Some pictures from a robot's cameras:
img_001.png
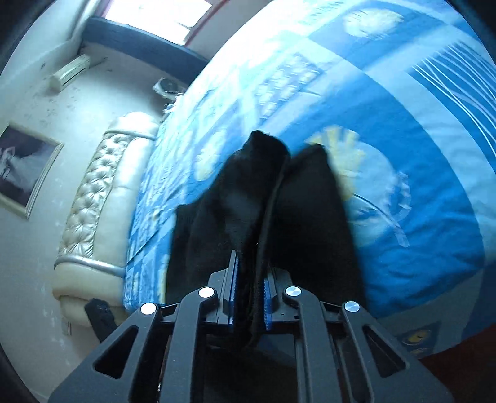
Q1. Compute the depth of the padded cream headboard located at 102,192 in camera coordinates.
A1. Approximately 115.9 cm

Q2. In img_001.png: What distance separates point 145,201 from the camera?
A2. Approximately 101.5 cm

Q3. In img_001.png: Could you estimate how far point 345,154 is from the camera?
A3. Approximately 17.7 cm

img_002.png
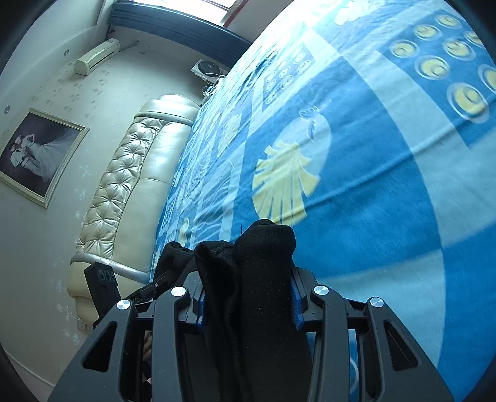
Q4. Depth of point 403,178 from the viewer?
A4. Approximately 9.1 cm

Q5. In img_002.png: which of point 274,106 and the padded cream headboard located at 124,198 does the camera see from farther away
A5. The padded cream headboard located at 124,198

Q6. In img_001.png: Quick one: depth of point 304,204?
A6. Approximately 16.2 cm

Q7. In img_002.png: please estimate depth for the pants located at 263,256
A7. Approximately 9.2 cm

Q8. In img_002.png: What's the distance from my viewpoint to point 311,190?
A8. Approximately 16.2 cm

